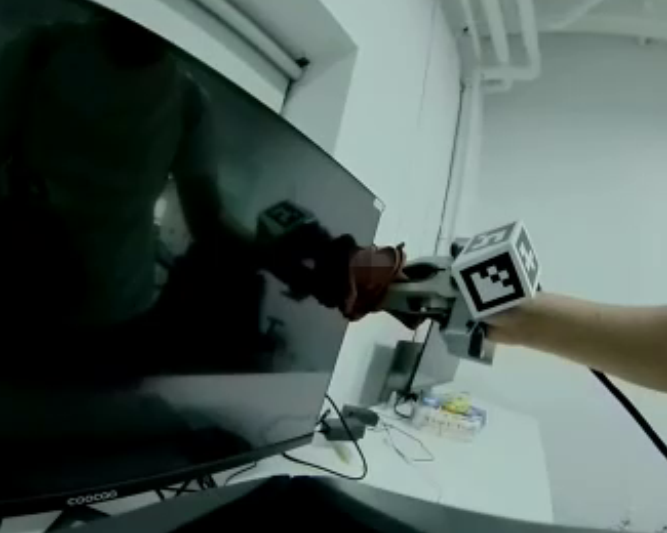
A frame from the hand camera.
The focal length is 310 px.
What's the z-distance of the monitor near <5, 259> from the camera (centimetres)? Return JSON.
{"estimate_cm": 12.2}
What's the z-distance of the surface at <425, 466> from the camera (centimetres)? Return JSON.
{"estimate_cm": 63.7}
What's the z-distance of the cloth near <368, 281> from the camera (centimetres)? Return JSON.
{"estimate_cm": 38.2}
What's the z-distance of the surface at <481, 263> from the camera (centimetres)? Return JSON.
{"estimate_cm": 30.2}
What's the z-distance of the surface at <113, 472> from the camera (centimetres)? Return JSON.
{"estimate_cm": 18.1}
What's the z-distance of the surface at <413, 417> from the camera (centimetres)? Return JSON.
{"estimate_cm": 91.8}
